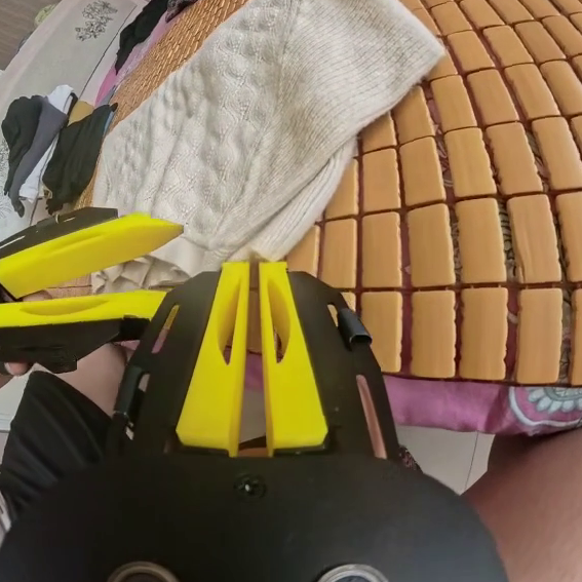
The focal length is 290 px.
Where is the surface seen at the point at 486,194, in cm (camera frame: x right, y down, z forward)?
(9.2, -4.1, 11.3)

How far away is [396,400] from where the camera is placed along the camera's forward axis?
146 mm

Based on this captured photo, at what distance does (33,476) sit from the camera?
237 millimetres

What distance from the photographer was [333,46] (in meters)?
0.139

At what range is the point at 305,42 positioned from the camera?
0.146m

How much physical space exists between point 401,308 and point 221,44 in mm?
260

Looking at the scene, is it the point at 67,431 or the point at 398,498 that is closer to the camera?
the point at 398,498

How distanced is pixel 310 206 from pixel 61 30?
1.824 metres

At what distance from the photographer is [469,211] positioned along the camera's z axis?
0.382ft

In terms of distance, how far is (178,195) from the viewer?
8.71 inches

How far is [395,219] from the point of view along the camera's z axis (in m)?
0.137

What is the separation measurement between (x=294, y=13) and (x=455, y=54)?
117 millimetres

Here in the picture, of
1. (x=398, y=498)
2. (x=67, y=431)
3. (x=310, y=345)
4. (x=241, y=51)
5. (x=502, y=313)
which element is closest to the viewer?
(x=398, y=498)

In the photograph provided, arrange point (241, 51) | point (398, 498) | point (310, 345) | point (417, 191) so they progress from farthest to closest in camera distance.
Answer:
point (241, 51)
point (417, 191)
point (310, 345)
point (398, 498)

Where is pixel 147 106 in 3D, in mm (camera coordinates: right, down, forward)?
(-176, -231, 282)

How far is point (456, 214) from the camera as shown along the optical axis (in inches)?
4.76

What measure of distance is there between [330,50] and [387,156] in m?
0.079

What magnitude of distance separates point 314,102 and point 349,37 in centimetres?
5.3

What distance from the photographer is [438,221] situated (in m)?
0.124

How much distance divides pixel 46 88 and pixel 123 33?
0.480 m

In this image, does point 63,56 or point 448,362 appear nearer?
point 448,362

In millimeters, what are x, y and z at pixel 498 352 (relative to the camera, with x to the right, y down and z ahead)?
(87, 27, 103)

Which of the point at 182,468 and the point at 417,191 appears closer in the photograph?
the point at 182,468
